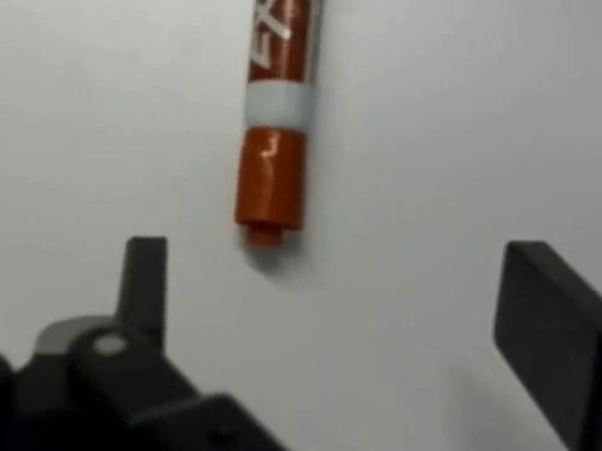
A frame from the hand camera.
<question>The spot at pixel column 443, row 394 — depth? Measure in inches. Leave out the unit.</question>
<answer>8.8</answer>
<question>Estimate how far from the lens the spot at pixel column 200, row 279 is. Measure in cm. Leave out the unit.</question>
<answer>22.3</answer>
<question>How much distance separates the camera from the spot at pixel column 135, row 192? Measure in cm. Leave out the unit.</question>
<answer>22.3</answer>
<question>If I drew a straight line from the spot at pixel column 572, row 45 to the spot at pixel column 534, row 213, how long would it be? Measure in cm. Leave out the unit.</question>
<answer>4.4</answer>
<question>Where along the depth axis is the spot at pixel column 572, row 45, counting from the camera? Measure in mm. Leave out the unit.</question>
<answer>234</answer>
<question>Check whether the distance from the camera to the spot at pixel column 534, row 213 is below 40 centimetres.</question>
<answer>Yep</answer>
